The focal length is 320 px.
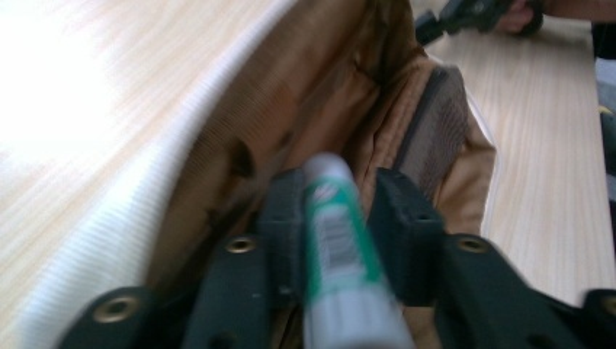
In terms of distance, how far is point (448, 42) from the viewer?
27.9 cm

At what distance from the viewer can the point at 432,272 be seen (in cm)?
7.6

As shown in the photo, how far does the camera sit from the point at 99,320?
54 millimetres

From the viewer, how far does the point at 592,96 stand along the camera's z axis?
25.5 centimetres

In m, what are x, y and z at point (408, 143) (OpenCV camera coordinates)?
(0.050, -0.015, 0.152)

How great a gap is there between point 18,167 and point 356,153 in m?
0.198

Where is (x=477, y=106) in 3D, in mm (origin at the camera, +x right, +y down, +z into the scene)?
(130, -51, 239)

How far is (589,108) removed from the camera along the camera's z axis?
0.810 ft

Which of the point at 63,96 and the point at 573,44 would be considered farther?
the point at 573,44

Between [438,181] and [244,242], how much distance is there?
134 mm

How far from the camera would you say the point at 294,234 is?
7.4cm

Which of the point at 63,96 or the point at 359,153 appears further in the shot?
the point at 63,96

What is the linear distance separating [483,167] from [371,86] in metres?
0.090

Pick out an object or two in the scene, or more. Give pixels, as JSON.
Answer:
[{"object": "tube", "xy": [334, 240]}, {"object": "open pouch", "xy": [305, 109]}]

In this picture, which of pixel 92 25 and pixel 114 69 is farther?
pixel 92 25

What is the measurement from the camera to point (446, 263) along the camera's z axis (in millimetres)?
68

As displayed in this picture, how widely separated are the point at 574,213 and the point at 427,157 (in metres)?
0.119

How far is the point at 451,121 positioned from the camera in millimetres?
176
